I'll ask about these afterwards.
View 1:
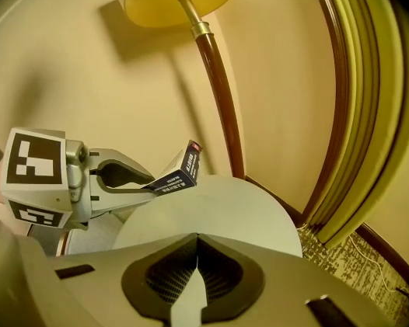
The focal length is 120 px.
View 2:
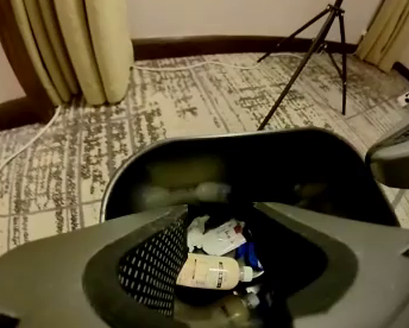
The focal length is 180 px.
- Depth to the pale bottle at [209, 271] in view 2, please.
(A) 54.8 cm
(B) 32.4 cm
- B
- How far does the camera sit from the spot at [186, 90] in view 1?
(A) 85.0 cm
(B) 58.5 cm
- B
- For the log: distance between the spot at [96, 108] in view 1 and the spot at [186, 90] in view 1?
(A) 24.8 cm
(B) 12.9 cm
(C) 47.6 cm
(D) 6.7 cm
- C
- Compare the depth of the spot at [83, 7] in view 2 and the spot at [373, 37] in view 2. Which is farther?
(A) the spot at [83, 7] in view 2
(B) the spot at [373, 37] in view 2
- B
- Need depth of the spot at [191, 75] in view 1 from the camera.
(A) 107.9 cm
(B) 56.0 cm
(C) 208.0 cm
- B
